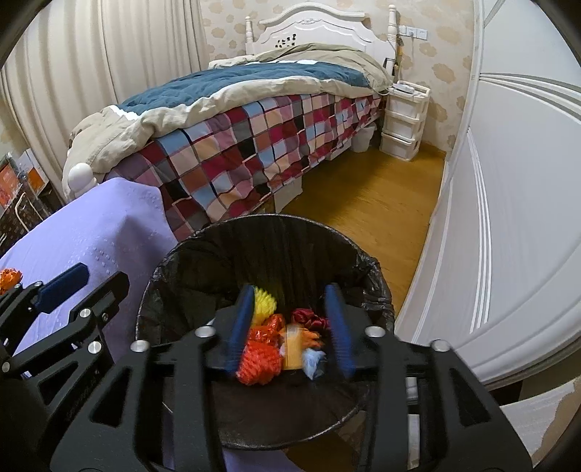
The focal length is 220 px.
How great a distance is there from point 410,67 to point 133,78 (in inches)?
90.60

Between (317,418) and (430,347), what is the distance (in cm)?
14.2

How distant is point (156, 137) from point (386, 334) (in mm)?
536

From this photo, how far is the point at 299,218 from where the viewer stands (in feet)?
0.909

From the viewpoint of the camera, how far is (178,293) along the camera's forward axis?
0.819 ft

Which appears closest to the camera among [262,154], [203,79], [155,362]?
[155,362]

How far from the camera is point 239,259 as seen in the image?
12.13 inches

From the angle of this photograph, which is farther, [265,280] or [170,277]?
[265,280]

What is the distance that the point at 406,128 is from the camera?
129.5 centimetres

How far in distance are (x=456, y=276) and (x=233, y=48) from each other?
2.752 meters

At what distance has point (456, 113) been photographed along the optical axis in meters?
1.194

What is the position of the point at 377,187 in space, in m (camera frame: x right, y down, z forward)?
(0.511, -0.276, 1.242)

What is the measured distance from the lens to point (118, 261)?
0.638 ft

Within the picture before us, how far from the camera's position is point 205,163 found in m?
0.525

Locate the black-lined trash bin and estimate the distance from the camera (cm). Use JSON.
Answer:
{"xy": [265, 254], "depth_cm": 30.6}

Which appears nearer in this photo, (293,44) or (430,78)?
(430,78)

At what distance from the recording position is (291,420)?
0.148 metres

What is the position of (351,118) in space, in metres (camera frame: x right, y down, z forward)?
(0.326, -0.627, 1.063)
